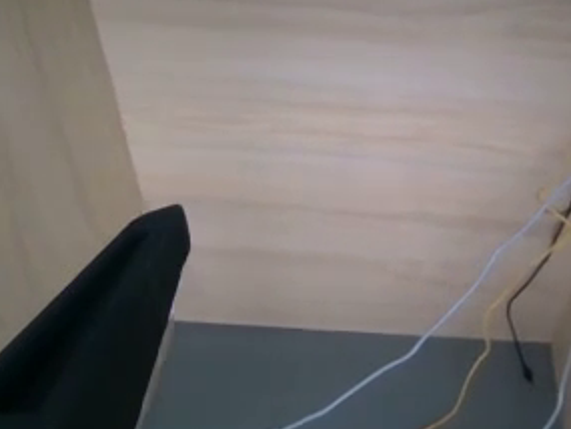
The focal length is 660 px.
What's the z-distance of the spot at (513, 127) from the camera in centimeters? Format: JSON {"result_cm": 93.0}
In this picture, how far from the camera is the spot at (561, 161) in centimeters? Format: JSON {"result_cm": 95.4}
What's the depth of the spot at (245, 405) in this frame in centimeters? Format: JSON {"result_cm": 118.9}
Which of the spot at (223, 63) and the spot at (3, 209) is the camera farther from? Format: JSON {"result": "spot at (223, 63)"}
distance camera the spot at (183, 135)
(in centimeters) Format: JSON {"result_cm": 102.5}
How far does the camera sit from the spot at (359, 317) in centimeters? Format: JSON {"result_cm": 125.1}
